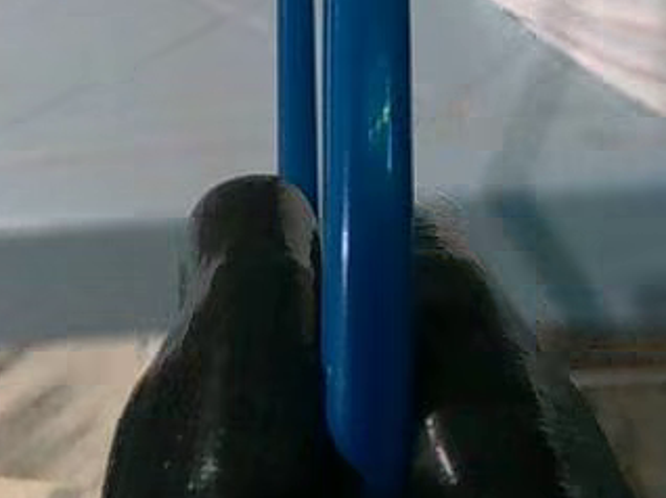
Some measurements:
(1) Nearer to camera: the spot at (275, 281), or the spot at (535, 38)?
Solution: the spot at (275, 281)
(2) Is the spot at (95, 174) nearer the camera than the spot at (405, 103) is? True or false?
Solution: false
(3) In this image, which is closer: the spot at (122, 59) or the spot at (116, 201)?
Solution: the spot at (116, 201)
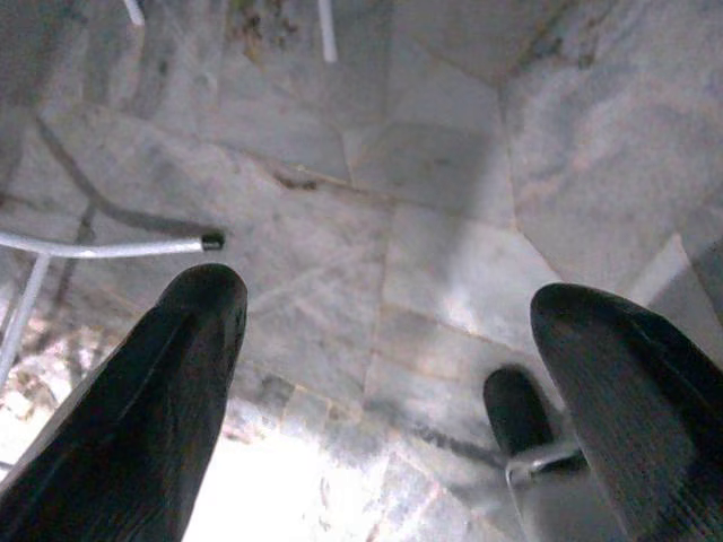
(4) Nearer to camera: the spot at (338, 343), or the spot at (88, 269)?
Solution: the spot at (338, 343)
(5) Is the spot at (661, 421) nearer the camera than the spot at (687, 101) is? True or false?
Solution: true
